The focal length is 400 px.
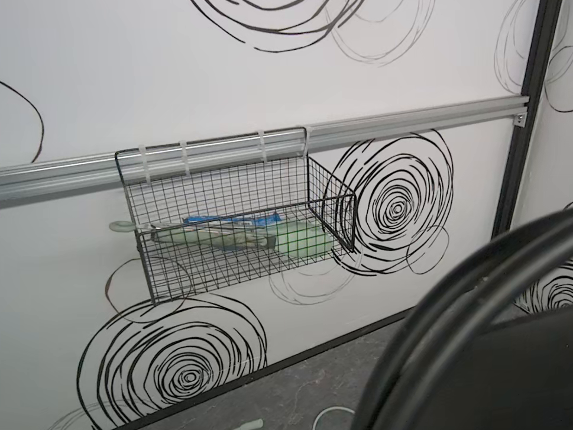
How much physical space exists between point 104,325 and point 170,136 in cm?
30.4

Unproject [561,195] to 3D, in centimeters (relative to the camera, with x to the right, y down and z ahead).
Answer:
(58.9, -4.1, 76.6)

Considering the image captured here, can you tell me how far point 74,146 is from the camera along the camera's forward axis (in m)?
0.57

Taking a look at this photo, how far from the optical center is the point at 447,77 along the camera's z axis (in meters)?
0.72

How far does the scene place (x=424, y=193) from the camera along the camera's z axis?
808 millimetres

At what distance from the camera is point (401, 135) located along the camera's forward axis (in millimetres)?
733

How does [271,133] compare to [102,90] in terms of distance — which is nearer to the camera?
[102,90]

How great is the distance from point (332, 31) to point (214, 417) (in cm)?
62.2

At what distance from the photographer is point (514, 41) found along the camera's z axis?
0.74m

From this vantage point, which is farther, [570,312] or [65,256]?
[65,256]

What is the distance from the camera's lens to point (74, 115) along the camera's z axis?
1.817ft

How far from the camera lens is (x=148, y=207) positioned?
59.5 centimetres

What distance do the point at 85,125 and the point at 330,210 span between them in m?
0.39

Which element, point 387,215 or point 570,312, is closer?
point 570,312

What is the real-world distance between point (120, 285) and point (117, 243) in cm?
6.9

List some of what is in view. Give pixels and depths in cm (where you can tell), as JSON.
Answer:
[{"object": "black headset", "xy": [413, 323], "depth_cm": 8.6}, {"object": "black wire basket", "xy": [235, 222]}]

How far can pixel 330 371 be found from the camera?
2.450ft

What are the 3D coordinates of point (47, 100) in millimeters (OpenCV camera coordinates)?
(-273, -121, 540)
